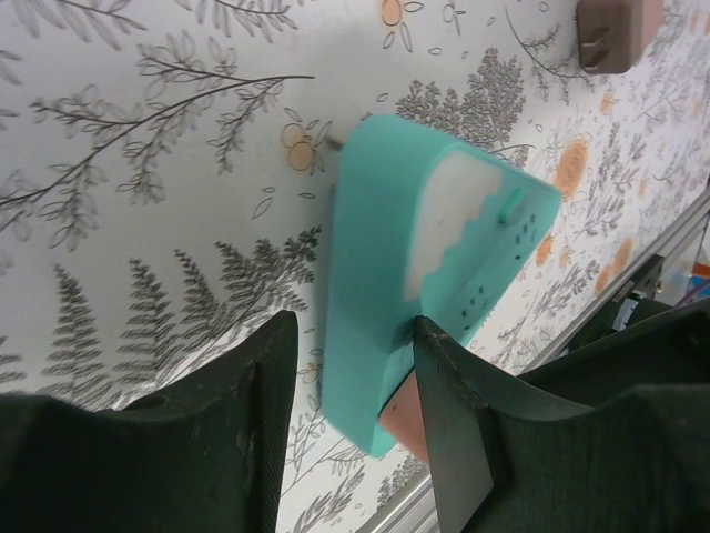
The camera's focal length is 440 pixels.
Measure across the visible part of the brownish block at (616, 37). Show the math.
Physical span ≈ 4.3 cm
Edge pixels: (577, 37), (653, 37)
Span in pixels = 653 - 577 = 76 px
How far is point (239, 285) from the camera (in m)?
0.147
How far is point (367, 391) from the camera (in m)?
0.160
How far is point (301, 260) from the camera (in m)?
0.161
